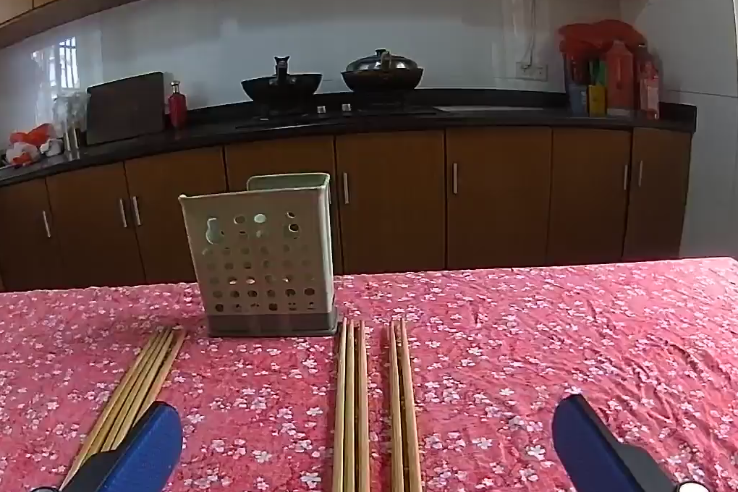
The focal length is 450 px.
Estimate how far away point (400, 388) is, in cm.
33.6
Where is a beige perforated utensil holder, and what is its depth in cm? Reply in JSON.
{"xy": [265, 268], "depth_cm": 39.4}
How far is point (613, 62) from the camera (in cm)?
158.0
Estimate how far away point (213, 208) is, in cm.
36.6
